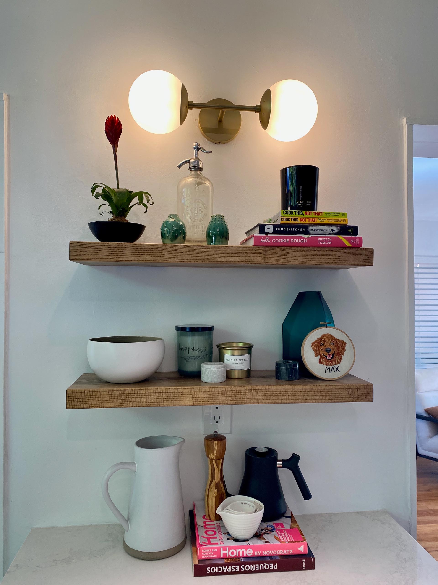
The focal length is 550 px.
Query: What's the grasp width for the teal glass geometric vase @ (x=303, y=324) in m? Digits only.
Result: 0.115
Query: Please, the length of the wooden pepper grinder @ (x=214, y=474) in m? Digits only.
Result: 0.199
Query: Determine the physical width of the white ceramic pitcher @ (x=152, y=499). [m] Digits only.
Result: 0.166
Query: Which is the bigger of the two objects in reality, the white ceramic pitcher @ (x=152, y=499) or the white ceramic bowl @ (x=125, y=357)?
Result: white ceramic pitcher
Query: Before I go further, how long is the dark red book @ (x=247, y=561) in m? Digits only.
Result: 0.246
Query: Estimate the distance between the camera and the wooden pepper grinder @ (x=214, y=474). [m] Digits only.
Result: 1.227
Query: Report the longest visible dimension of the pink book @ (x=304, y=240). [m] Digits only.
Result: 0.258
